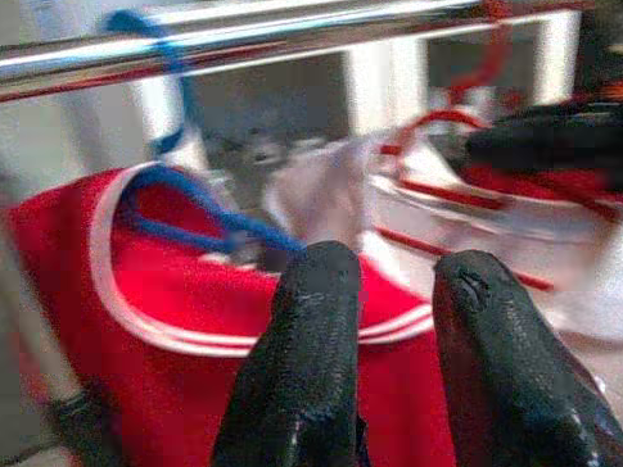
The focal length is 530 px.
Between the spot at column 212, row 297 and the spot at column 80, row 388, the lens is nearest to the spot at column 212, row 297.
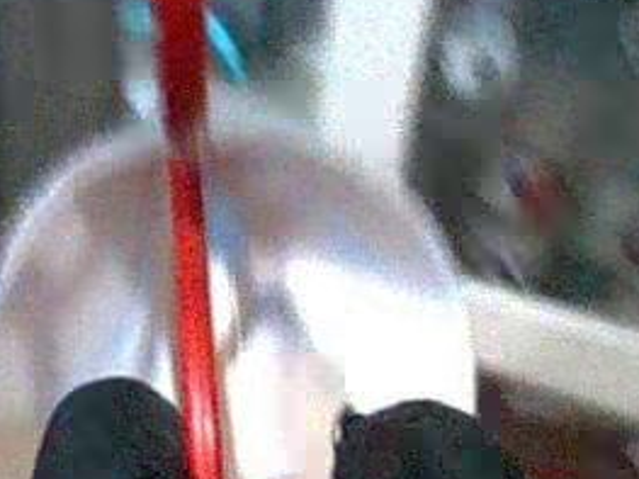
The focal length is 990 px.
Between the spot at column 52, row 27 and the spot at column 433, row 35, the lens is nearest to the spot at column 433, row 35.
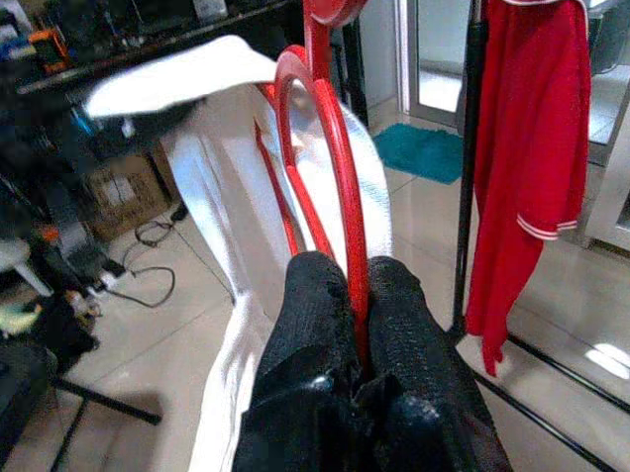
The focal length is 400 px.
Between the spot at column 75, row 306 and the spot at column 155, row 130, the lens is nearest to the spot at column 155, row 130.
